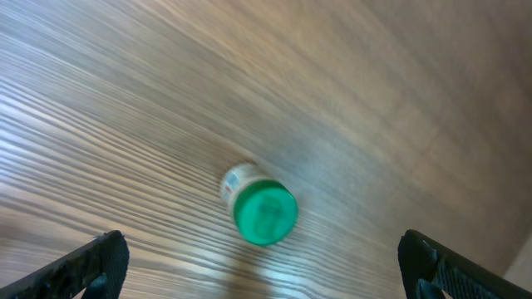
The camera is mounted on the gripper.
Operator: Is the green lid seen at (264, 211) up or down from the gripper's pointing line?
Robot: down
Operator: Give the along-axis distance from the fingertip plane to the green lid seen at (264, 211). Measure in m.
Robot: about 0.14 m
